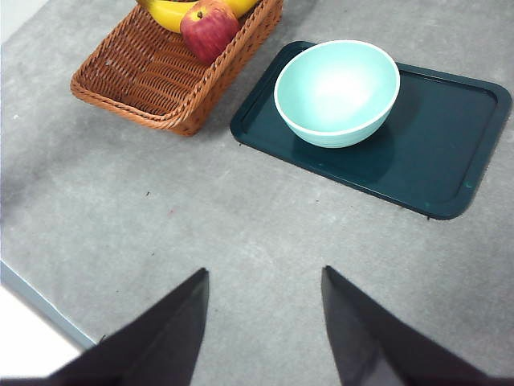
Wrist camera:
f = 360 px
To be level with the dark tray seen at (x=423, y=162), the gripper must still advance 24 centimeters.
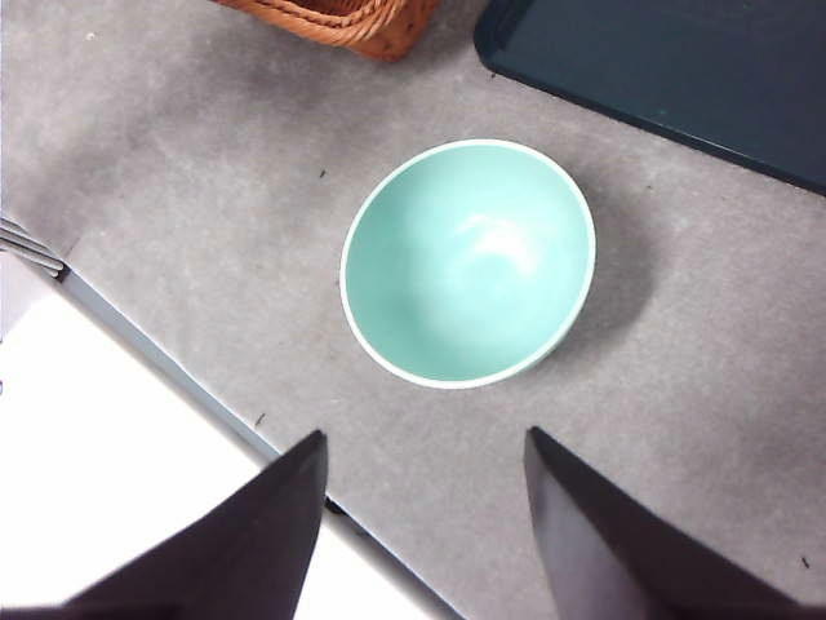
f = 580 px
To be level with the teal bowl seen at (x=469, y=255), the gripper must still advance 20 centimeters.
